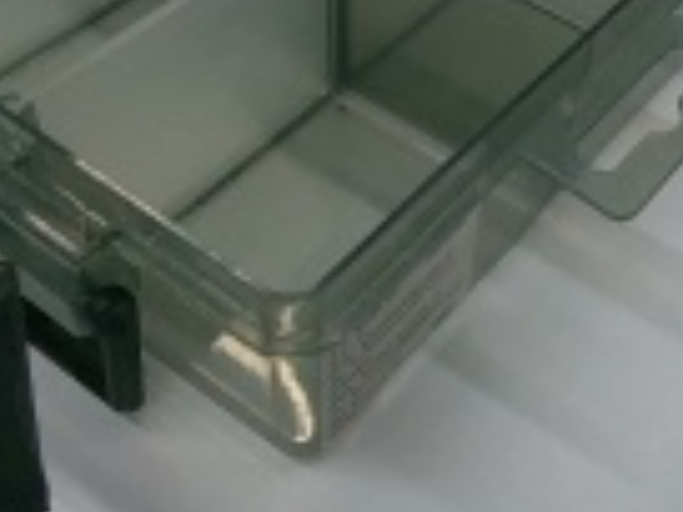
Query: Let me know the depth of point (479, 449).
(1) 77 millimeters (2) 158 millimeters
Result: 2
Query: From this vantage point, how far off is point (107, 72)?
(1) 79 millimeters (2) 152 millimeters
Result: 2
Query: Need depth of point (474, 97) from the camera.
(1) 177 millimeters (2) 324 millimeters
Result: 1
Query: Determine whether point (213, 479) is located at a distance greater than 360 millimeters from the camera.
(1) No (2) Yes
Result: 1
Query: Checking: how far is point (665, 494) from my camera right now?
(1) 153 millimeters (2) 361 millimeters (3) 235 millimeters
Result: 1
